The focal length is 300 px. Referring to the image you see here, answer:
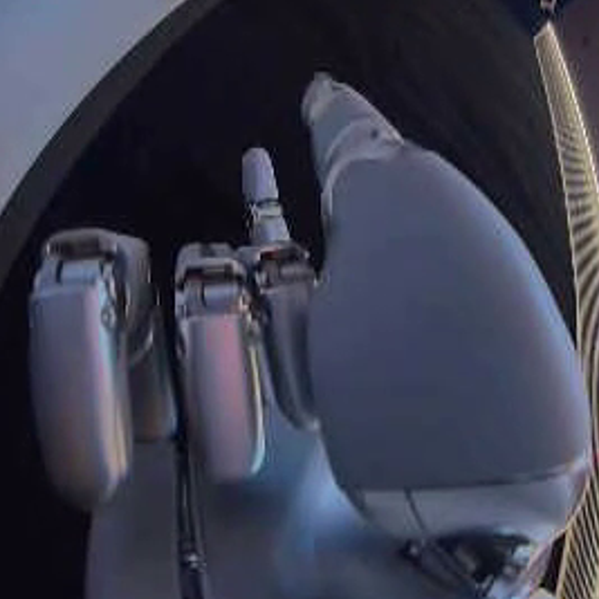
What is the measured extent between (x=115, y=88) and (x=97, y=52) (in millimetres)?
65

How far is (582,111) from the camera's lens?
1.14 m

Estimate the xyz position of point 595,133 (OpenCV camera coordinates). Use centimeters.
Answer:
(164.5, -65.3, 104.5)

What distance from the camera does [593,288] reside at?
1.00 metres

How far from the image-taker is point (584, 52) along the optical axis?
112.1 cm

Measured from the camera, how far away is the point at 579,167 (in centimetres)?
114.2

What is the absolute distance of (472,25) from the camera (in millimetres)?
1184

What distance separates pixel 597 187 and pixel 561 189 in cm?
23.5

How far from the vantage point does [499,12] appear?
1.42 metres

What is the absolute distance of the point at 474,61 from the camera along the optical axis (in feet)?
3.65

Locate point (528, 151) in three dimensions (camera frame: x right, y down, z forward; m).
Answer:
(1.165, -0.560, 1.174)

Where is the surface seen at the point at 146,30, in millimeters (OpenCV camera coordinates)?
(-141, -176, 202)

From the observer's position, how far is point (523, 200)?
1.08m

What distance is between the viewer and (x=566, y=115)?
1.26 m
